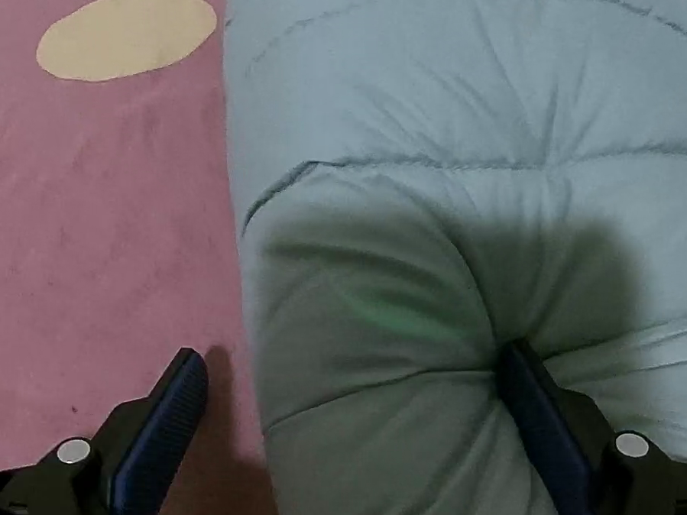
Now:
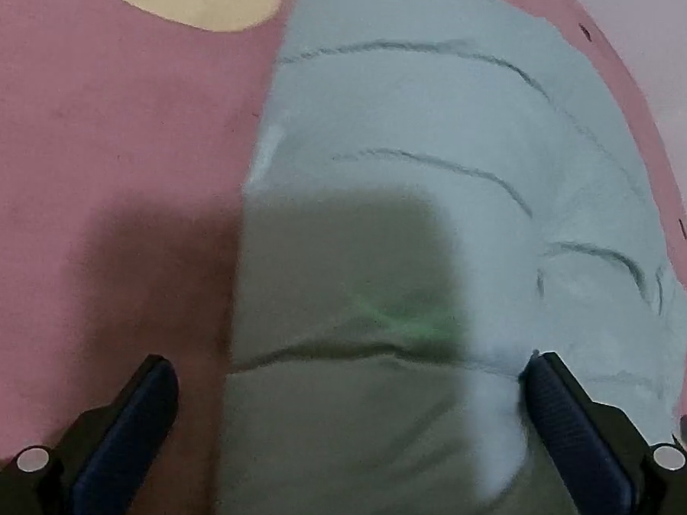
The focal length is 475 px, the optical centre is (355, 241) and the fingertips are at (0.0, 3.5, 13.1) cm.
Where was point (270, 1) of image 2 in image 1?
[208, 24]
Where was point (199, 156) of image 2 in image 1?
[186, 145]
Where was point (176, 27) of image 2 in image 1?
[142, 75]
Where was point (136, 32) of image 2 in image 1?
[112, 94]
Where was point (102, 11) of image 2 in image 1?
[82, 95]
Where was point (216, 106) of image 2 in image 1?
[189, 108]
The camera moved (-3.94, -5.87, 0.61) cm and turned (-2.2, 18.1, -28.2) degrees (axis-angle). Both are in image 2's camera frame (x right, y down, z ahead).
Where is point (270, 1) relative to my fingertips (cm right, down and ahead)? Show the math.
Match in image 1: (208, 24)
Lens distortion: too large to triangulate
Estimated depth ≈ 19.3 cm
Right of the camera ≈ -3.8 cm
Down from the camera ≈ -10.8 cm
From the fingertips = (right, down, depth) - fingertips = (-3.8, -10.8, 19.3) - (0.0, 3.5, 13.1) = (-3.8, -14.3, 6.2) cm
Between the fingers? no
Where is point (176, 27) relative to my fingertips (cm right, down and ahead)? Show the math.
Match in image 1: (142, 75)
Lens distortion: too large to triangulate
Estimated depth ≈ 15.6 cm
Right of the camera ≈ -6.7 cm
Down from the camera ≈ -8.0 cm
From the fingertips = (right, down, depth) - fingertips = (-6.7, -8.0, 15.6) - (0.0, 3.5, 13.1) = (-6.7, -11.5, 2.5) cm
Between the fingers? no
